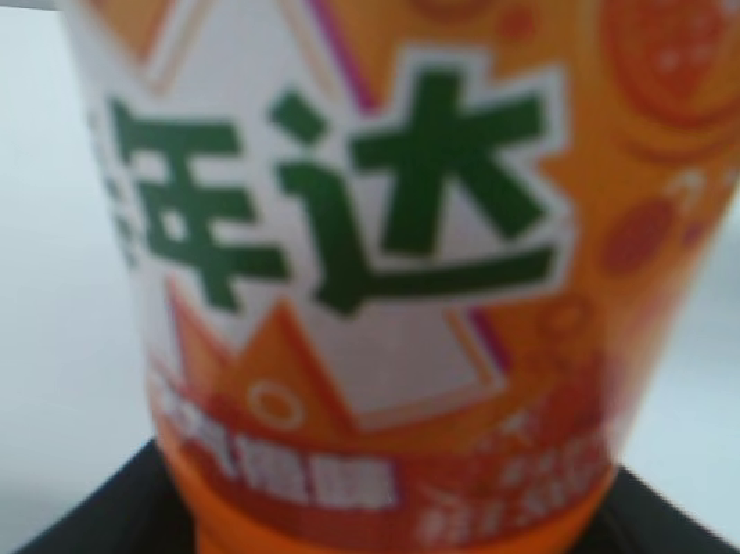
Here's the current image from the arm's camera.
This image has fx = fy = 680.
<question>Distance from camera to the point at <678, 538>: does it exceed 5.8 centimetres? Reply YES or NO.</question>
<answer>YES</answer>
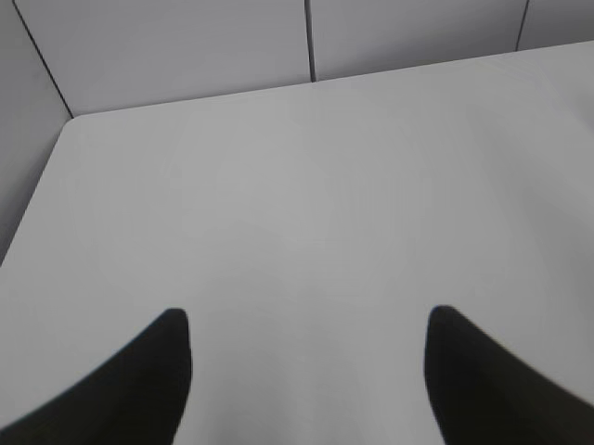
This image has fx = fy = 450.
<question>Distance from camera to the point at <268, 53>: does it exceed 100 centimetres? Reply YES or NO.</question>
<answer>NO</answer>
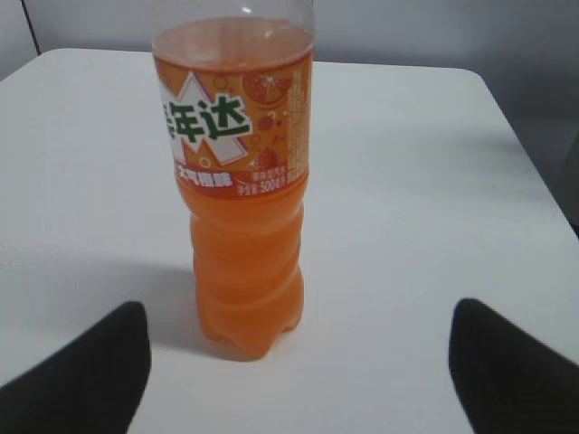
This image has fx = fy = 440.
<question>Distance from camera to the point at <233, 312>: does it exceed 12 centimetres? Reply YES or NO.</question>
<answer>YES</answer>
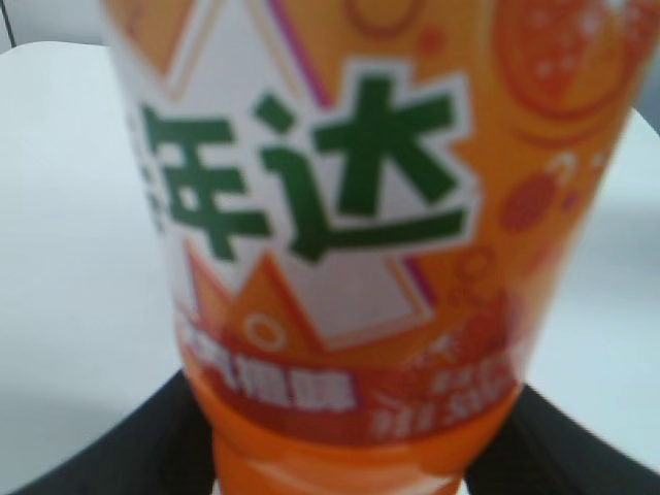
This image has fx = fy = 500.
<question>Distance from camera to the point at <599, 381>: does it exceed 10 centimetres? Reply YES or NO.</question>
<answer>YES</answer>
